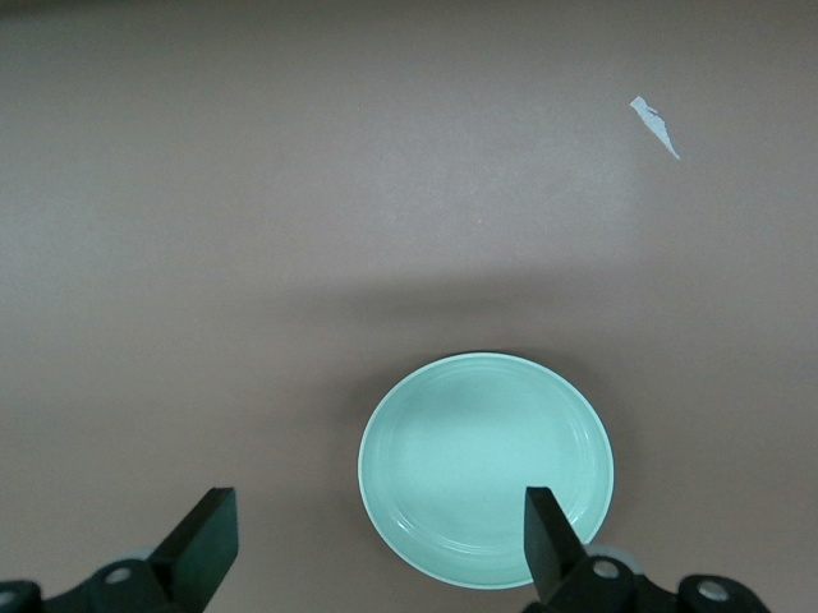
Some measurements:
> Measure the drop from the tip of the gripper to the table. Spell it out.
twenty-four centimetres
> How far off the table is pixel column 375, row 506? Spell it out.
two centimetres
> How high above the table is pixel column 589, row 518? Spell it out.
two centimetres
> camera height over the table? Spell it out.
thirty-nine centimetres
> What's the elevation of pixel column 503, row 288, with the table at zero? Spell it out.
zero centimetres
